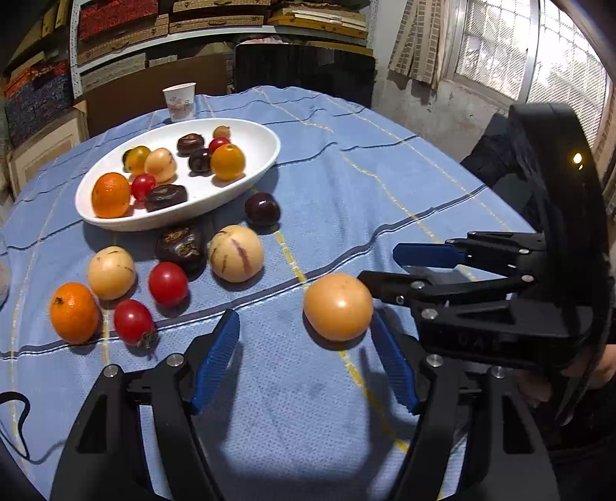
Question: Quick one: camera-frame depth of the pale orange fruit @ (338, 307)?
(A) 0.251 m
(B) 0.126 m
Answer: (B)

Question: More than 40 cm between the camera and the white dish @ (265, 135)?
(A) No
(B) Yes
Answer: (A)

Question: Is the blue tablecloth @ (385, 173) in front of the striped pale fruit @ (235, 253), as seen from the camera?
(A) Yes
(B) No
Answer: (B)

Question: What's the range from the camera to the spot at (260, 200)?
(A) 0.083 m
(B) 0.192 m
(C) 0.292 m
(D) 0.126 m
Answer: (B)

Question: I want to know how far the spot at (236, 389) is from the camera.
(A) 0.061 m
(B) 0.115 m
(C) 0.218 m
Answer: (B)

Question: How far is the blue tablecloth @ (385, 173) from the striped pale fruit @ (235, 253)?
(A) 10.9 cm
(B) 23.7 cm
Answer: (B)

